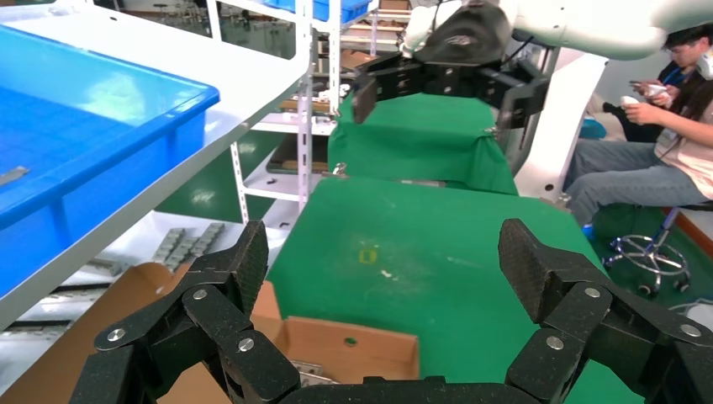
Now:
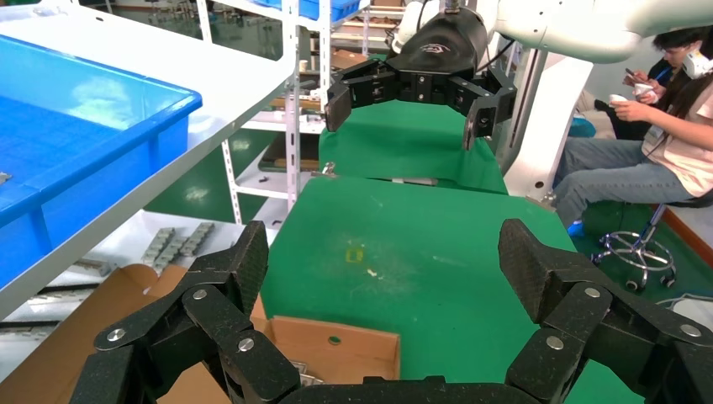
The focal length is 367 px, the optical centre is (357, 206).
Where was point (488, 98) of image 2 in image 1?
[521, 88]
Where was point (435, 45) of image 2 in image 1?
[463, 36]
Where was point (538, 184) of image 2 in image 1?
[548, 187]
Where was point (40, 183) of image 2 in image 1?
[61, 175]
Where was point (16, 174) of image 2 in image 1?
[33, 168]
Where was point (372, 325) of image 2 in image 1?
[387, 327]
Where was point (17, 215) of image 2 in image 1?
[38, 207]
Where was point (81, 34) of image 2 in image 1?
[96, 32]
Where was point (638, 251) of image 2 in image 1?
[651, 255]
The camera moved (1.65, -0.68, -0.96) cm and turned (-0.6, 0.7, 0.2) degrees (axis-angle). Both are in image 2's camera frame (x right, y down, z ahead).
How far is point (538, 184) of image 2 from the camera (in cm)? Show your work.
Same point in image 1: (548, 187)
Lens distortion: small
Corrected for the turn = (548, 187) rotated by (0.6, -0.7, -0.2) degrees = (542, 183)
Parallax in x = 542 - 538 = 4 px, too small to triangulate
Depth ≈ 192.7 cm
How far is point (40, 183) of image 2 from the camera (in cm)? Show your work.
Same point in image 1: (61, 175)
Lens distortion: small
Corrected for the turn = (61, 175) rotated by (0.6, -0.7, -0.2) degrees = (53, 172)
Parallax in x = 53 - 40 = 13 px
Pixels from centre = 53 - 357 = -304 px
Depth = (focal length · move right - pixels from centre · move ahead) / parallax = (367 · 1.65 - (-304) · (-0.96)) / 13 = (605.55 - 291.84) / 13 = 313.71 / 13 = 24.1 cm
